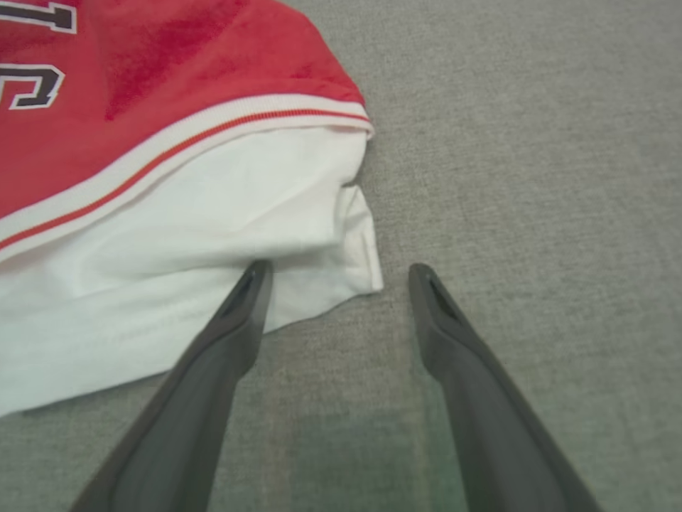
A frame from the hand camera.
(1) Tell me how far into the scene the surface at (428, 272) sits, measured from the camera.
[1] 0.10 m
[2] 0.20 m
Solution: [1]
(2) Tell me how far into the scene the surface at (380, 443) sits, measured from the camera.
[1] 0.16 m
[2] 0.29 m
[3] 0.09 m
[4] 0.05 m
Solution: [3]
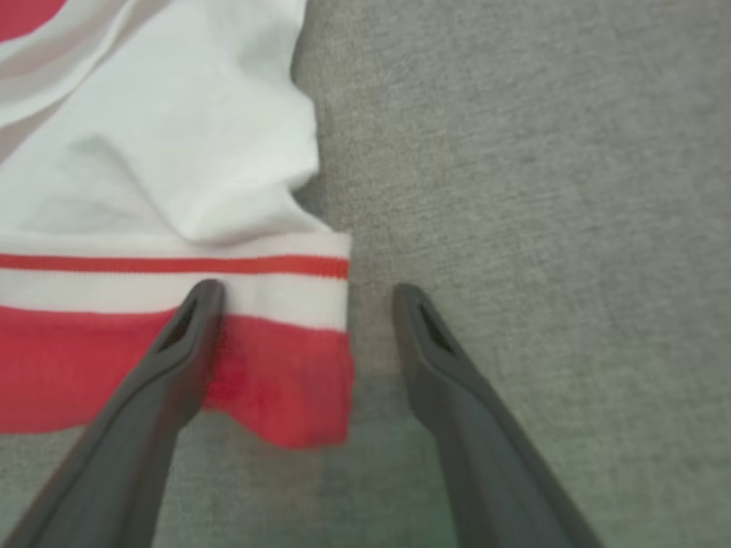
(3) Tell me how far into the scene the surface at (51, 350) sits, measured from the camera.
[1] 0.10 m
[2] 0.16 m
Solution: [1]
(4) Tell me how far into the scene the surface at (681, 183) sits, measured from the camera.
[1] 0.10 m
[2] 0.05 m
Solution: [1]
